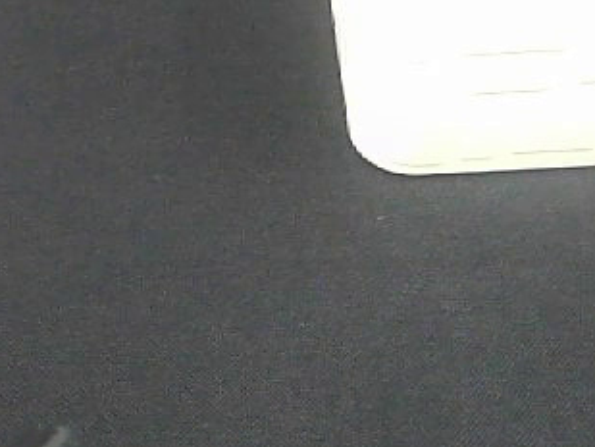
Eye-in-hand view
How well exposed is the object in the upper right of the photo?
It is overexposed, so much of its surface looks washed out.
How far away from the viewer does the spot at pixel (418, 162) sit? Round it.
47 centimetres
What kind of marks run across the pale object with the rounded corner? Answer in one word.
Lines
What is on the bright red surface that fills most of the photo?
The surface is dark grey, not bright red, and a pale object with a rounded corner is on it.
Between the spot at (582, 27) and the spot at pixel (476, 380), what's the distance? Round it.
15 centimetres
